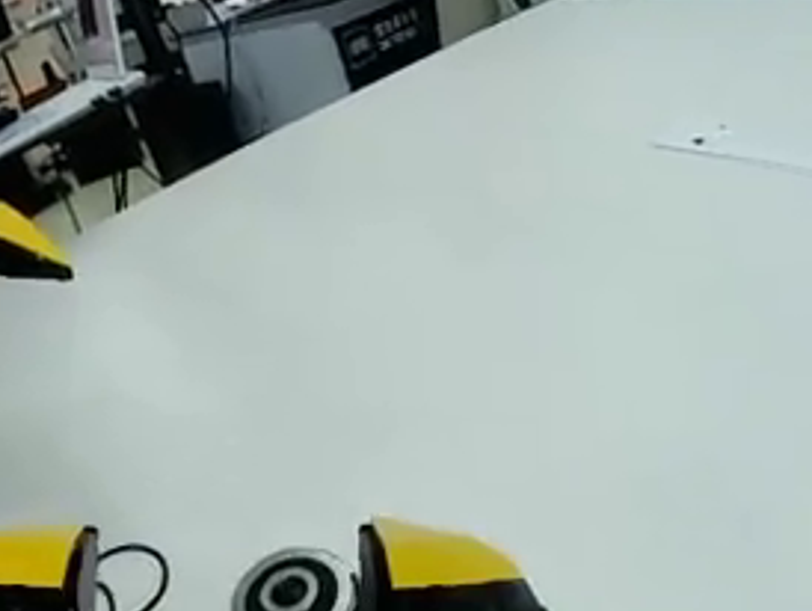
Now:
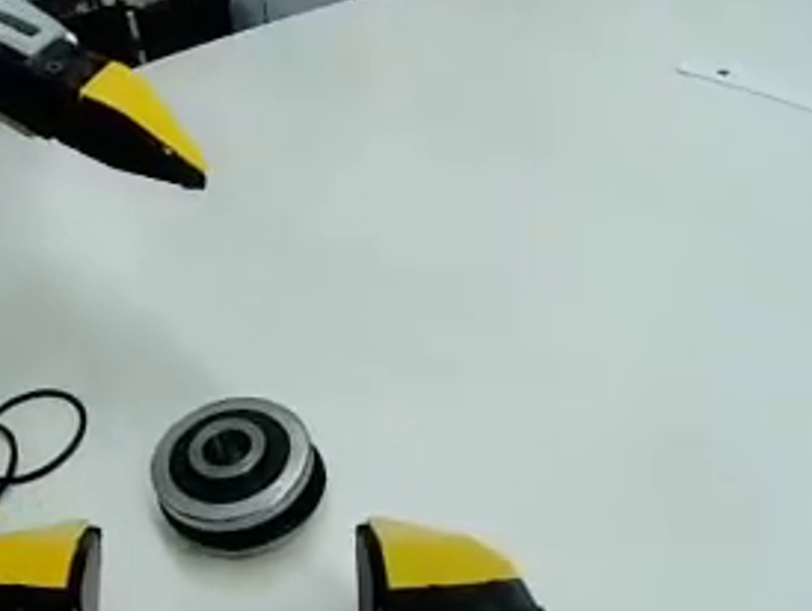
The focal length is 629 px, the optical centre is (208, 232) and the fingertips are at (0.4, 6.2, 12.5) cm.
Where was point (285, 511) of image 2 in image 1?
out of view
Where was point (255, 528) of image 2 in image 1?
out of view
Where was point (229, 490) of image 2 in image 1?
out of view
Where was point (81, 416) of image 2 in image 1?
[163, 566]
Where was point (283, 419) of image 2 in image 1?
[330, 562]
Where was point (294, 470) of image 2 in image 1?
[343, 601]
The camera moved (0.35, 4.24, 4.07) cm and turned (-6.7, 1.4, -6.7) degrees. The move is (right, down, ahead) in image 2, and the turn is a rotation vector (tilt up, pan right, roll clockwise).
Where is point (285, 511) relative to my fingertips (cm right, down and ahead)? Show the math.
Same point in image 1: out of view, so can't triangulate
Depth ≈ 14.2 cm
Right of the camera ≈ 1.9 cm
Down from the camera ≈ 6.8 cm
From the fingertips = (right, down, depth) - fingertips = (1.9, 6.8, 14.2) - (0.4, 6.2, 12.5) = (1.5, 0.6, 1.7) cm
If I closed now, would that point be between the fingertips? no
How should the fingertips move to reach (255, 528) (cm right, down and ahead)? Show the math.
Same point in image 1: out of view, so can't triangulate
Depth ≈ 14.0 cm
Right of the camera ≈ 1.1 cm
Down from the camera ≈ 7.2 cm
From the fingertips = (right, down, depth) - fingertips = (1.1, 7.2, 14.0) - (0.4, 6.2, 12.5) = (0.7, 1.0, 1.5) cm
If I closed now, would that point be between the fingertips? maybe
